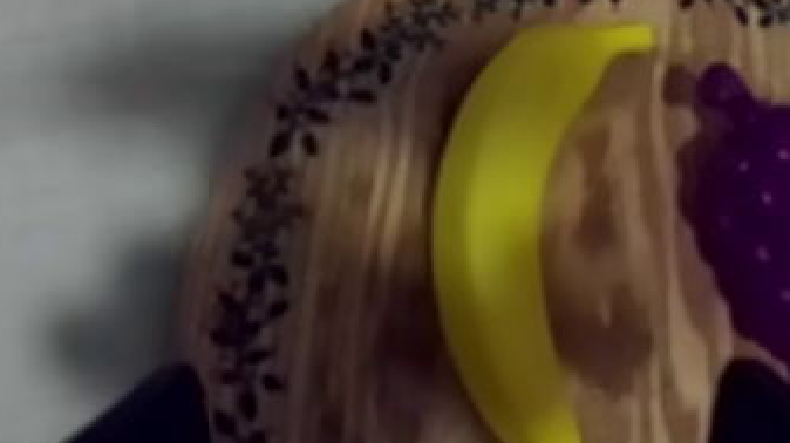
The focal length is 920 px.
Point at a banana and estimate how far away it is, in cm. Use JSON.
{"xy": [540, 78], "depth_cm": 27.4}
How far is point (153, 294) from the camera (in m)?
0.26
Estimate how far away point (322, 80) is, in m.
0.28
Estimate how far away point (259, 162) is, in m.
0.27
